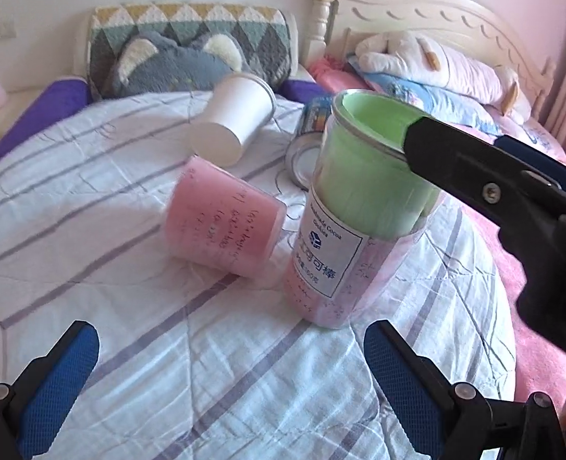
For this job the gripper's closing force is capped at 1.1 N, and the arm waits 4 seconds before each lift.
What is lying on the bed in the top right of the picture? A plush toy is lying there on a blue pillow.
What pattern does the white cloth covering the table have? It has dark stripes running across it.
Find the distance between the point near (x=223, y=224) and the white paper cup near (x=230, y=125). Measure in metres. 0.128
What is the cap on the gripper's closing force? The closing force is capped at 1.1 N.
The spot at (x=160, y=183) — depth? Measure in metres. 0.269
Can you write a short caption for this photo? A robot gripper reaches over a cloth-covered table with several cups on it, with a bed in the background.
